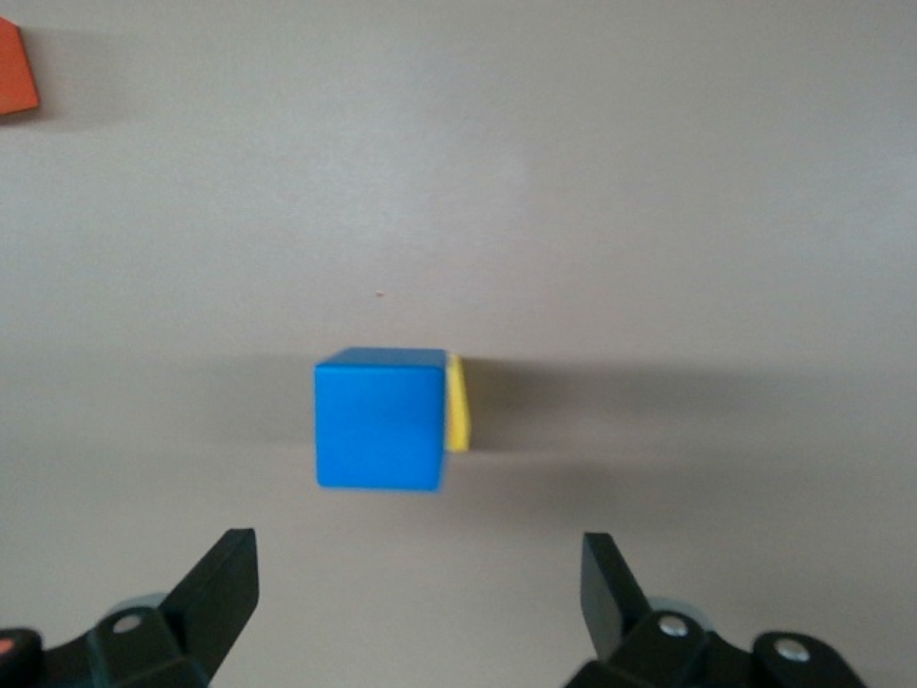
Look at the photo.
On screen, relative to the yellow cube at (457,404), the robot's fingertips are lower.
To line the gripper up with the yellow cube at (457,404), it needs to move 1.0 cm to the right.
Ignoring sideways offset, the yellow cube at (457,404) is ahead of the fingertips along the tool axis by 15.9 cm.
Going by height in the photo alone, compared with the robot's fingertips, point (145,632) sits lower.
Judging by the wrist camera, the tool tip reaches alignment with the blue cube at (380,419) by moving up.
